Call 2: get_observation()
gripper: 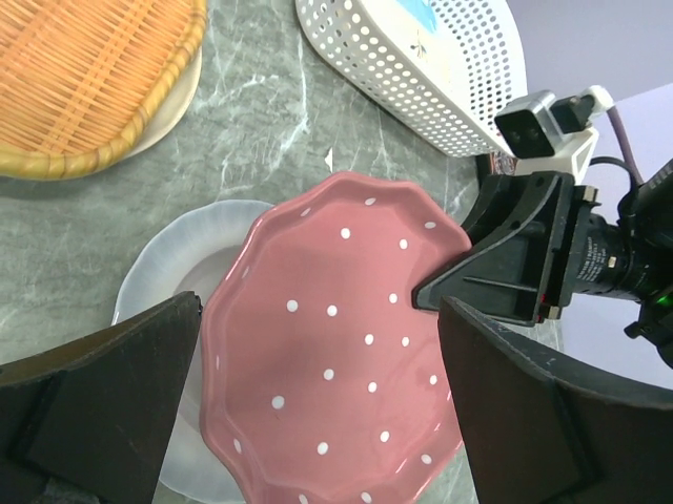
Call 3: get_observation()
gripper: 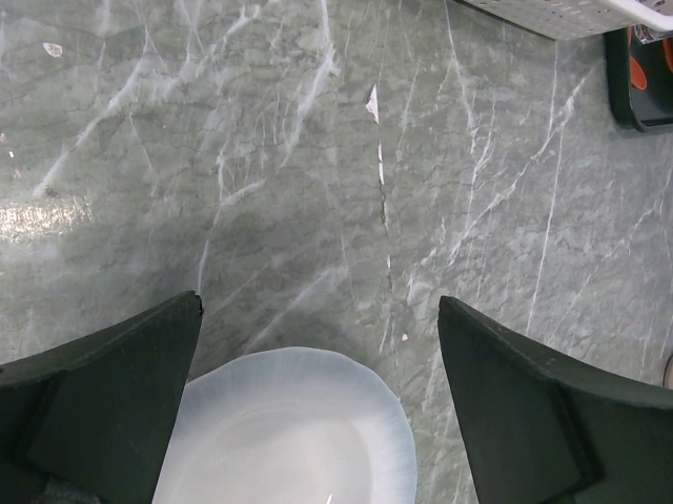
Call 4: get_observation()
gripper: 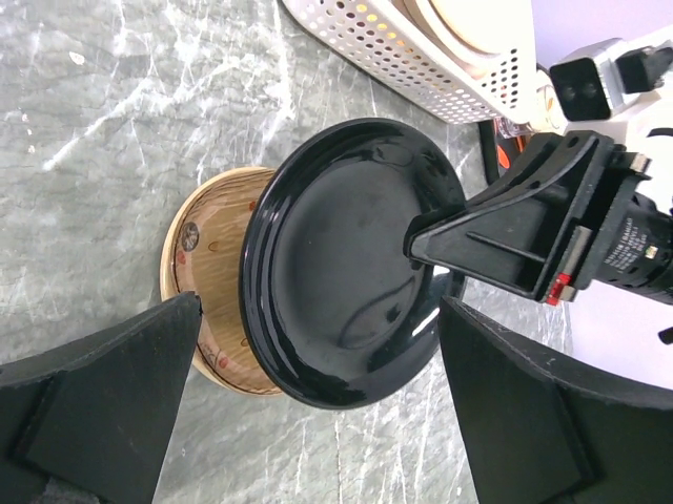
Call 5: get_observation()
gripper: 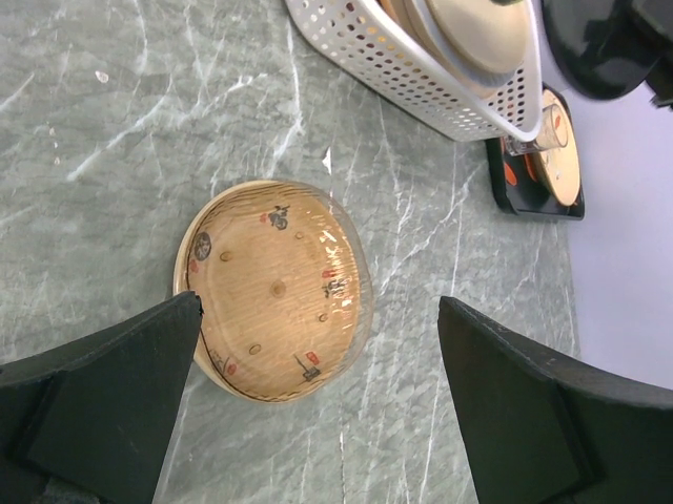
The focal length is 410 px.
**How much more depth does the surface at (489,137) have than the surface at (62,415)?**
Just about 387 millimetres.

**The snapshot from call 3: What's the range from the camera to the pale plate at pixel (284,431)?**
Maybe 244 millimetres.

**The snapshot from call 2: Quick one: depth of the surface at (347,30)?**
The camera is 337 millimetres from the surface at (347,30).

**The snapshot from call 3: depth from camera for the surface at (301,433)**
It's roughly 249 millimetres from the lens.

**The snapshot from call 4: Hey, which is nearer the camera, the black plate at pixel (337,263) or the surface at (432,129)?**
The black plate at pixel (337,263) is nearer the lens.

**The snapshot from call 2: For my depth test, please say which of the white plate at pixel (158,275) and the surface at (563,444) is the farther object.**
That's the white plate at pixel (158,275).

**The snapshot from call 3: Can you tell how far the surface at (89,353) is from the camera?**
89 millimetres from the camera.

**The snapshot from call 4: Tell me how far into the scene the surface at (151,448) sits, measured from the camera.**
Roughly 111 millimetres from the viewpoint.

